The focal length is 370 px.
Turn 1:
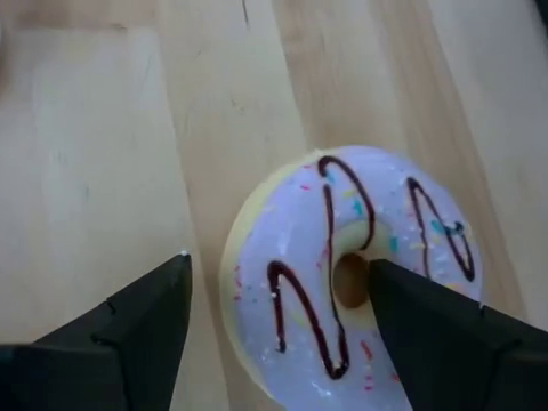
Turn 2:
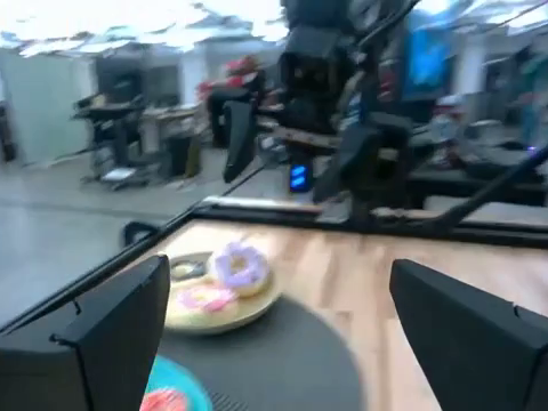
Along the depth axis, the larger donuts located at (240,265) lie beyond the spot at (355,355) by 11.5 centimetres.
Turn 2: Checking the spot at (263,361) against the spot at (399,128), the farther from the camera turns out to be the spot at (263,361).
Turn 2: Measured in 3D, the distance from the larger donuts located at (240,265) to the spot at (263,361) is 15.2 centimetres.
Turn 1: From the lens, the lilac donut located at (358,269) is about 10.9 centimetres away.
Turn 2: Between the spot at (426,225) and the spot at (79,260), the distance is 245.8 centimetres.
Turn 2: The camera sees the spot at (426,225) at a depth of 69.4 centimetres.
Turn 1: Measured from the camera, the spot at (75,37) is 11.7 centimetres away.
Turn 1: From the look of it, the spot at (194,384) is 10.9 centimetres from the camera.
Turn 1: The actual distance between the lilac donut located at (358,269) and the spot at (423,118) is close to 8.0 centimetres.
